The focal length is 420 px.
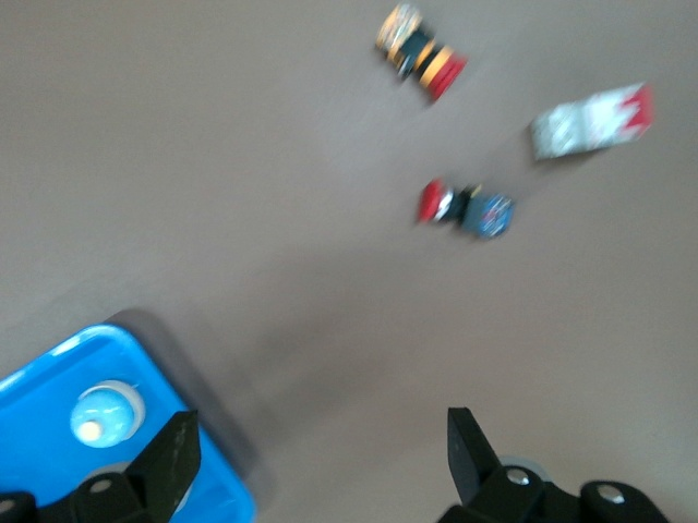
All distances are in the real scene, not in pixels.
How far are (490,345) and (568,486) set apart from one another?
19.1cm

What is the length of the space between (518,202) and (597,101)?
108mm

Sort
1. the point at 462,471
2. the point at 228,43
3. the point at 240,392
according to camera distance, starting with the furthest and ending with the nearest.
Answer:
the point at 240,392
the point at 228,43
the point at 462,471

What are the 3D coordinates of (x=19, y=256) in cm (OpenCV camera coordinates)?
(-32.8, -0.7, 41.2)

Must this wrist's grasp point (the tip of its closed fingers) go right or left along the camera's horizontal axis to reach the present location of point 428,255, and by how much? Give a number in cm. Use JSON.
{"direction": "right", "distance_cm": 8.6}

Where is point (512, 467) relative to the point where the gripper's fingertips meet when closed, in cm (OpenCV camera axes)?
(5.2, -0.7, -5.5)

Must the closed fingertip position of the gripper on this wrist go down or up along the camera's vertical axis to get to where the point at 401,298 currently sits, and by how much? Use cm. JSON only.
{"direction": "up", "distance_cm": 2.5}

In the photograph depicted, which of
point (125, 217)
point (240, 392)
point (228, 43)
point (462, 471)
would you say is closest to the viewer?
point (462, 471)

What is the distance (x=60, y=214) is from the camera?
0.406 meters

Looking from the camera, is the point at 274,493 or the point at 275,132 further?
the point at 274,493

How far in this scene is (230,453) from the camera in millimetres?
450

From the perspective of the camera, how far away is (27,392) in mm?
429

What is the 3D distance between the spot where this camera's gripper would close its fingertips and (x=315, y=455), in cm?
32.4

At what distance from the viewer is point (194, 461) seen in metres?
0.145

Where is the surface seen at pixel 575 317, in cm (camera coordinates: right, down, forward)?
(22.9, 5.6, 42.8)

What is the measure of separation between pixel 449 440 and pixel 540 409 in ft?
1.165

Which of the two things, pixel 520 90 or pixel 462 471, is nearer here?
pixel 462 471

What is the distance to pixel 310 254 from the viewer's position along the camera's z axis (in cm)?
41.5

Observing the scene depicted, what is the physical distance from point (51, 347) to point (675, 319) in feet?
2.101

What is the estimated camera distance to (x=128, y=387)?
0.430 m

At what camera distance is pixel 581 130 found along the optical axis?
34.4cm

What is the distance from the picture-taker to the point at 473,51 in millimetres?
384

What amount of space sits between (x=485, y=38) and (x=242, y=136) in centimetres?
24.1

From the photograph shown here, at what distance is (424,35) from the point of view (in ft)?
1.176

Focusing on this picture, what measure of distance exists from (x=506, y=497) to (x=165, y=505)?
9.4 centimetres

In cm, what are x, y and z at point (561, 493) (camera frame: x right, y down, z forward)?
(5.3, 5.8, 10.6)
